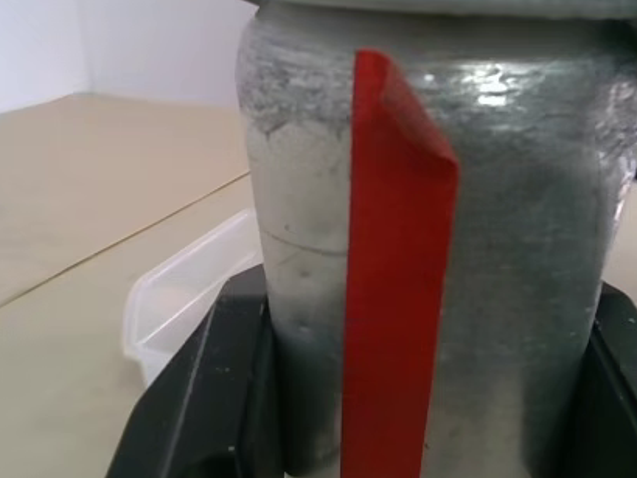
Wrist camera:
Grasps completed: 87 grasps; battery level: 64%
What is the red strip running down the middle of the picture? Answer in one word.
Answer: Tape
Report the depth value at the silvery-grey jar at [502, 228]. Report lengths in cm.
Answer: 5.8 centimetres
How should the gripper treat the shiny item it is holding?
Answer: Keep a steady, even grip on both sides, since its smooth surface could slip.
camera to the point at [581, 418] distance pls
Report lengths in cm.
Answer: 7.1 centimetres
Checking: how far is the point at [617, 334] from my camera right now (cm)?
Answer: 7.0 centimetres
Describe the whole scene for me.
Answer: A silvery, scuffed container with a red strip down its front fills much of the view, with black gripper fingers on either side of it. Behind it is a beige surface with a dark seam running across it and a clear plastic container resting on it. A pale wall is visible at the upper left.
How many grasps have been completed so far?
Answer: 87 grasps
